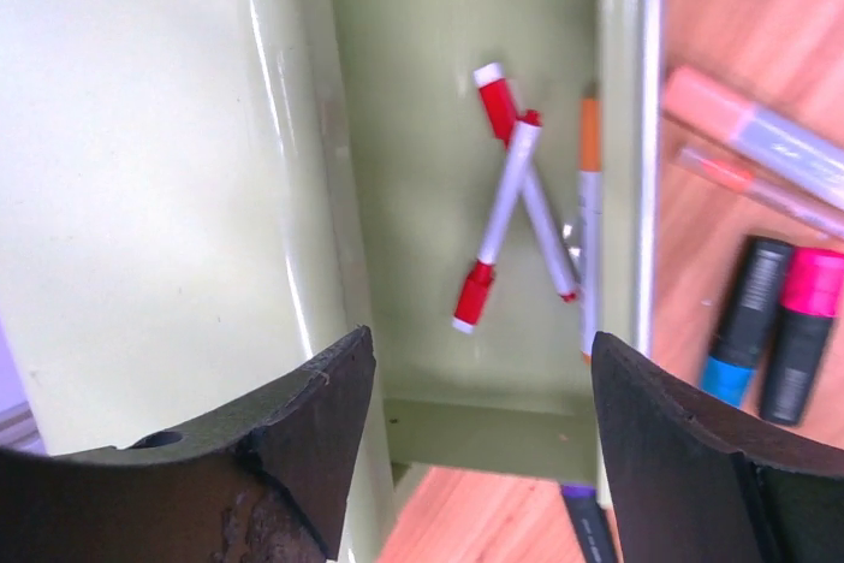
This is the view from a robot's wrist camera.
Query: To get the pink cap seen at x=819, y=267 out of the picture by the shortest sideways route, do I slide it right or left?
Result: right
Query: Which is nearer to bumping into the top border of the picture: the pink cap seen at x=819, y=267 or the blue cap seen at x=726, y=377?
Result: the pink cap
